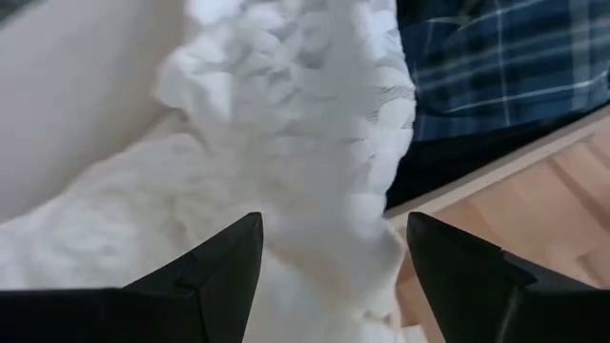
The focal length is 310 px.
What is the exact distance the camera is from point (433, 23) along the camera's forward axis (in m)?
0.145

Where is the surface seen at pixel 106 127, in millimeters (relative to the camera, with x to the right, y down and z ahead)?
(-222, -51, 342)

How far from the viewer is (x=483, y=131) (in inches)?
5.74

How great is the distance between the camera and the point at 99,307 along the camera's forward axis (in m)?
0.034

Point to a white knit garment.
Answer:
(305,113)

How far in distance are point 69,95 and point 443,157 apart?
347 mm

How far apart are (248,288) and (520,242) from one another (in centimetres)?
34.0

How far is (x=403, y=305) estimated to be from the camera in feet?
1.079

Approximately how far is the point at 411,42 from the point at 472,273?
12.1 centimetres

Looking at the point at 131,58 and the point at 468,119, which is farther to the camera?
the point at 131,58

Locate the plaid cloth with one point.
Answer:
(496, 66)

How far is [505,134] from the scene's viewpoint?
0.145m

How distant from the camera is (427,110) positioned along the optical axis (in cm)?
15.2

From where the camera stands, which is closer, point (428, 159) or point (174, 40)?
point (428, 159)

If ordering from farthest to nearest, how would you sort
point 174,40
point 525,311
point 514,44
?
point 174,40 > point 514,44 > point 525,311

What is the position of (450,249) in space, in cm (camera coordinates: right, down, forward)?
(3.7, 2.0, 7.9)

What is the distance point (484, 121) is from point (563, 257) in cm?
27.0

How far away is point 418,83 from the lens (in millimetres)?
150

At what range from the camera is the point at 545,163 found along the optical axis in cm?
33.5
